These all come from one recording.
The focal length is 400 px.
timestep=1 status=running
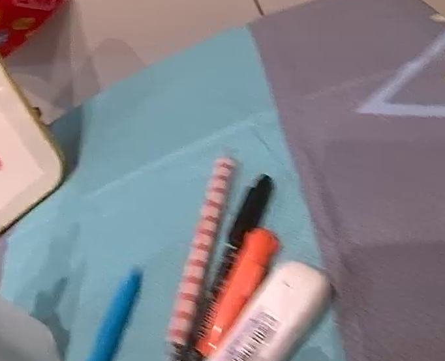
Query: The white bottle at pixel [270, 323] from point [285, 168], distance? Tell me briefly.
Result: approx 10.4 centimetres
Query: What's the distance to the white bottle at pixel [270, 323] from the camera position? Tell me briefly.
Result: Roughly 14.9 centimetres.
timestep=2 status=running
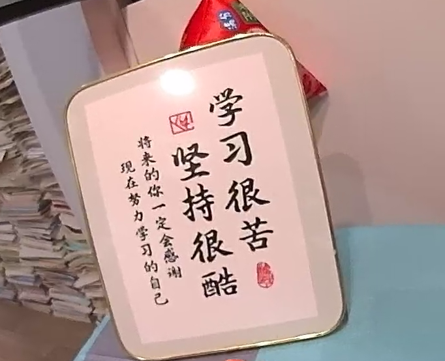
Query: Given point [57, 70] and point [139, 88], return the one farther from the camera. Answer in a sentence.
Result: That's point [57, 70].
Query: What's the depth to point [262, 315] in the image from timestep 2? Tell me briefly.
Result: About 29.7 centimetres.
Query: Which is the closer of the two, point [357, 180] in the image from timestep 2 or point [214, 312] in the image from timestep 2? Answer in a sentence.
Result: Point [214, 312] in the image from timestep 2 is in front.
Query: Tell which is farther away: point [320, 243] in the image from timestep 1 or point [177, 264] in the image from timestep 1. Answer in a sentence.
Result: Point [177, 264] in the image from timestep 1 is the farther one.
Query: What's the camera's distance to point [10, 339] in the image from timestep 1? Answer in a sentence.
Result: I'd estimate 17.8 centimetres.
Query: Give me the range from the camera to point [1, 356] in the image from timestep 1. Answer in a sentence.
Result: It's 16.9 centimetres away.
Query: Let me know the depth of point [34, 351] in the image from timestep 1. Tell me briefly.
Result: 19.1 centimetres or so.
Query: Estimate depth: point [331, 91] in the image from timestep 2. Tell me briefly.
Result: Somewhere near 53.4 centimetres.
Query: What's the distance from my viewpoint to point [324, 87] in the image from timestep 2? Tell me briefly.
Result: Looks like 53.1 centimetres.
